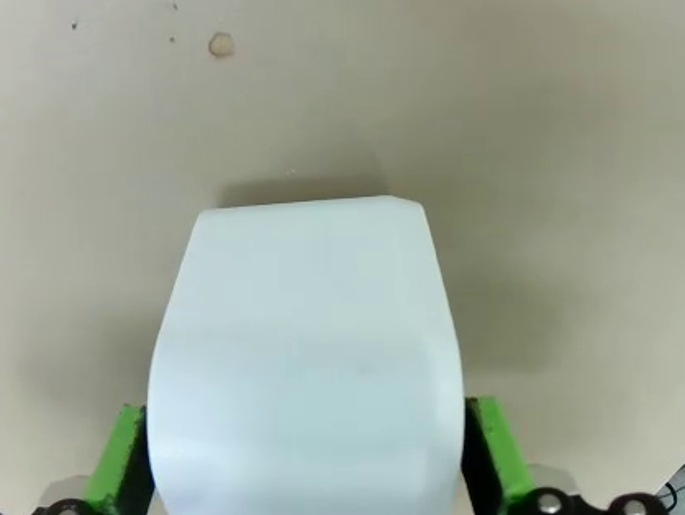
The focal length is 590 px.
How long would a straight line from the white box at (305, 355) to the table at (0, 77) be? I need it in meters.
0.092m.
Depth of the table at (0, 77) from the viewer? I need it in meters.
0.111m.
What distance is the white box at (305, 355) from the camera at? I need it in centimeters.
8.5cm.
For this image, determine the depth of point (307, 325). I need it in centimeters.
8.8cm.
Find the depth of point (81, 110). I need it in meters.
0.118m.
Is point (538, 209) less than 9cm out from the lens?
No.
